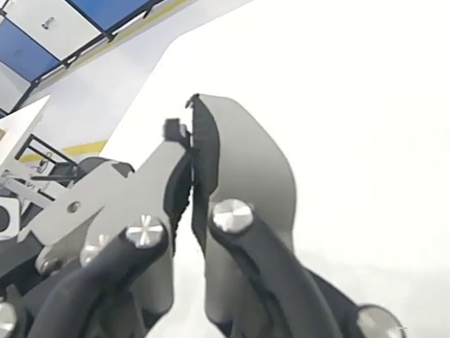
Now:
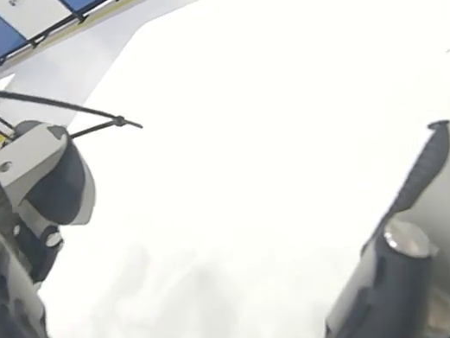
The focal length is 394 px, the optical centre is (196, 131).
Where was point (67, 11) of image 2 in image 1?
[97, 31]
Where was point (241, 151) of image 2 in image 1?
[287, 166]
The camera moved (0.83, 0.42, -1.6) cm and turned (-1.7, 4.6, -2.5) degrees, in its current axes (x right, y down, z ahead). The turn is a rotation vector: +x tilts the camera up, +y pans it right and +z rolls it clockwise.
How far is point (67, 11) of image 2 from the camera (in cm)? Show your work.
In image 1: (97, 31)
Lens distortion: small
With the camera's turn undone = (97, 31) rotated by (1.7, -4.6, 2.5) degrees = (67, 11)
Disparity in x = 67 − 67 = 0 px, too small to triangulate
Estimated depth ≈ 353.7 cm
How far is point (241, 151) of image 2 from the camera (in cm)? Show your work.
In image 1: (287, 166)
Lens distortion: small
With the camera's turn undone = (287, 166) rotated by (1.7, -4.6, 2.5) degrees = (253, 157)
Disparity in x = 253 − 241 = 12 px
Pixels from centre = 253 − 196 = 57 px
Depth = (focal length × move right − pixels from centre × move ahead) ÷ disparity = (394 × 0.83 − 57 × (-1.6)) ÷ 12 = (327.02 − (-91.2)) ÷ 12 = 418.22 ÷ 12 = 34.9 cm
